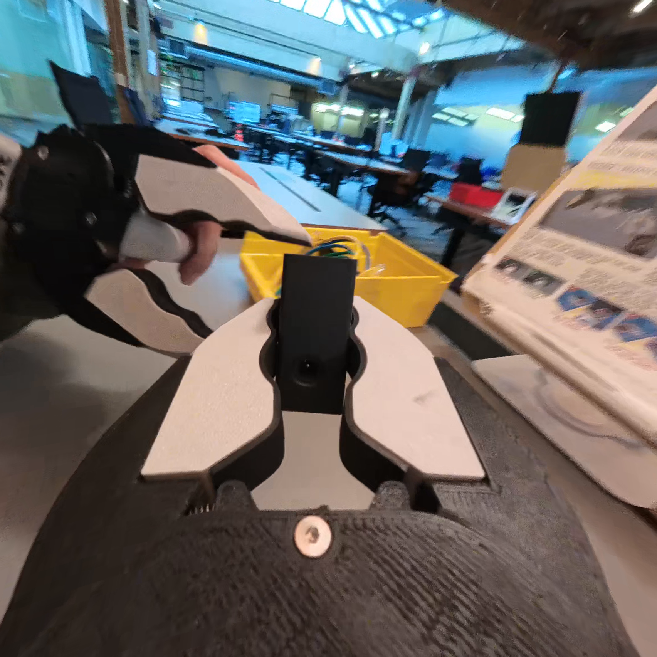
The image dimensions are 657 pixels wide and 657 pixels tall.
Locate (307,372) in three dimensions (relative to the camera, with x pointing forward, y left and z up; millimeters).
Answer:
(105, 8, -14)

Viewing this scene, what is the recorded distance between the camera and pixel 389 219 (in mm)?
4251

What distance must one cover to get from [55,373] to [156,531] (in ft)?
1.153

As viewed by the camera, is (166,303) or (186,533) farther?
(166,303)

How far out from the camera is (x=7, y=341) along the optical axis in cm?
32.0

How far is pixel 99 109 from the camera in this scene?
1.068m

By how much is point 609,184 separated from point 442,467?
18.08 inches

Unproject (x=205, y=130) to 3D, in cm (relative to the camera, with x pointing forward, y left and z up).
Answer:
(296.2, 123.8, 198.2)

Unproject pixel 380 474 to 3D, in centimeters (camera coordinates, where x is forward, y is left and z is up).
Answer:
(7.1, -1.1, -3.2)

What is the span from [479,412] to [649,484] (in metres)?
0.433

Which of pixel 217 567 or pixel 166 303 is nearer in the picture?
pixel 217 567

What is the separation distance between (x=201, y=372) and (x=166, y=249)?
0.125m

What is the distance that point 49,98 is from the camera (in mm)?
4096

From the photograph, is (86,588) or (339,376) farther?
(339,376)

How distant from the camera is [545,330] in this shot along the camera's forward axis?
35.4 centimetres

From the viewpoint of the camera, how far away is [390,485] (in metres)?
0.062

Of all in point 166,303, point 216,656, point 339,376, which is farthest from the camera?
point 166,303

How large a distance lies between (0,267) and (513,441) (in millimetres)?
291

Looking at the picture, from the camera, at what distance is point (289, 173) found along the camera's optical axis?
1.566 meters

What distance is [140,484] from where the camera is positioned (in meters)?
0.060

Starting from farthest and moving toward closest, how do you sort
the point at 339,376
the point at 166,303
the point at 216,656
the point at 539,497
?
the point at 166,303 → the point at 339,376 → the point at 539,497 → the point at 216,656

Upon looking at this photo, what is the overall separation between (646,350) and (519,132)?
190.0cm

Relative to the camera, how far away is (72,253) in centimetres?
14.9
